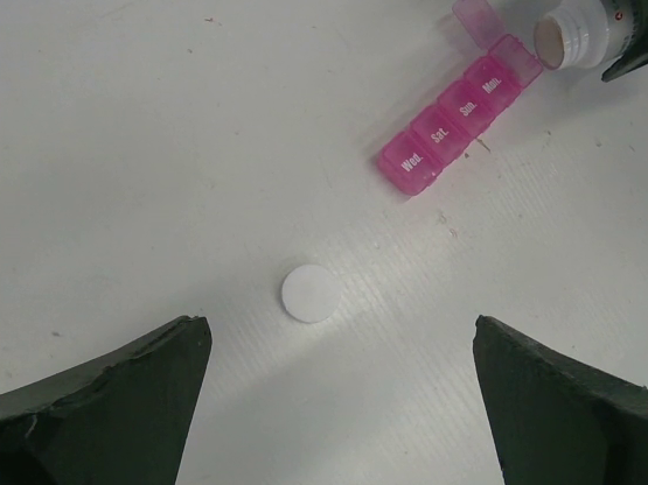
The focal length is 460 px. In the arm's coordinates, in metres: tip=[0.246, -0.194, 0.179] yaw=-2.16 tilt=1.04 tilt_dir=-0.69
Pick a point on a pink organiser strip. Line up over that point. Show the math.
Pink organiser strip: pixel (454, 126)
Where the gripper would land: (300, 334)
Error right in the image ~ 0.101 m
Error up in the image ~ 0.144 m
Image right, in the arm's axes = (cos(yaw), sin(yaw)) = (cos(-2.16), sin(-2.16)) = (-0.556, -0.831)
Image up, in the arm's axes = (-sin(yaw), cos(yaw)) = (0.831, -0.556)
Move = error right * image right + error up * image up = 0.101 * (-0.556, -0.831) + 0.144 * (0.831, -0.556) = (0.064, -0.164) m
New position = tip + move = (0.246, -0.194) + (0.064, -0.164) = (0.310, -0.358) m
Length of the move = sqrt(0.064**2 + (-0.164)**2) = 0.176 m
Lined up to begin with (within 0.02 m)? 0.176 >= 0.02, so no
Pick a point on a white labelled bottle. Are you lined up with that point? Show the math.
White labelled bottle: pixel (571, 27)
Where the gripper would land: (300, 334)
Error right in the image ~ 0.159 m
Error up in the image ~ 0.190 m
Image right, in the arm's axes = (cos(yaw), sin(yaw)) = (cos(-2.16), sin(-2.16)) = (-0.556, -0.831)
Image up, in the arm's axes = (-sin(yaw), cos(yaw)) = (0.831, -0.556)
Move = error right * image right + error up * image up = 0.159 * (-0.556, -0.831) + 0.190 * (0.831, -0.556) = (0.069, -0.238) m
New position = tip + move = (0.246, -0.194) + (0.069, -0.238) = (0.315, -0.432) m
Length of the move = sqrt(0.069**2 + (-0.238)**2) = 0.248 m
Lined up (within 0.02 m)? 0.248 >= 0.02, so no
